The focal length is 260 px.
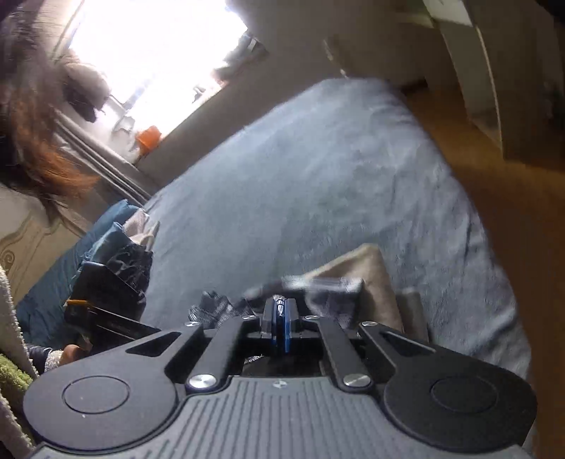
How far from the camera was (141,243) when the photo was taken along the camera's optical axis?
2.842ft

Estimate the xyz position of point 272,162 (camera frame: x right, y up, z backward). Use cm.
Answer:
(-2.1, 19.4, -63.2)

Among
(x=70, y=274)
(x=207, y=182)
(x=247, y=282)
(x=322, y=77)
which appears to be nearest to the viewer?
(x=247, y=282)

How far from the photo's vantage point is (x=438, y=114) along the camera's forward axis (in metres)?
1.07

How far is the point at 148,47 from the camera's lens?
1599 millimetres

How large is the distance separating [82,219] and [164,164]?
0.82 m

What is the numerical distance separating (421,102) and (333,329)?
1613 mm

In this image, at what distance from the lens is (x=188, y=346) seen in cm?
7.0

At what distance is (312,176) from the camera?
50.2 centimetres

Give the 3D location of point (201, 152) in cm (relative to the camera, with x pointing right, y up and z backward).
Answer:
(-58.2, 64.6, -178.9)

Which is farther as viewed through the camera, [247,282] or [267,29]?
[267,29]

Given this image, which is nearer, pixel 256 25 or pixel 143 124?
pixel 256 25

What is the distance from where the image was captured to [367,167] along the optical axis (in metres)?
0.43

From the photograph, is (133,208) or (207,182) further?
(133,208)

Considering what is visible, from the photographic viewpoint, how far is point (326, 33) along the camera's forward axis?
3.529 feet

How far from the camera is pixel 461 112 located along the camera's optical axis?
0.98 m

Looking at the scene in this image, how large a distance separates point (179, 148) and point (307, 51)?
1.15 meters

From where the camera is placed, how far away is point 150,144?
6.053 feet

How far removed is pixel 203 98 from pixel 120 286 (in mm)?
1791

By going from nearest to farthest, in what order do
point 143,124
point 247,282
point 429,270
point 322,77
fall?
point 429,270 → point 247,282 → point 322,77 → point 143,124

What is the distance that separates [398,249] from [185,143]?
71.72 inches

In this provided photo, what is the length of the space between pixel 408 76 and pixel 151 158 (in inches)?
77.11

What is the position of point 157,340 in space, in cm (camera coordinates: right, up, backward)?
(-3.8, -3.1, -7.0)
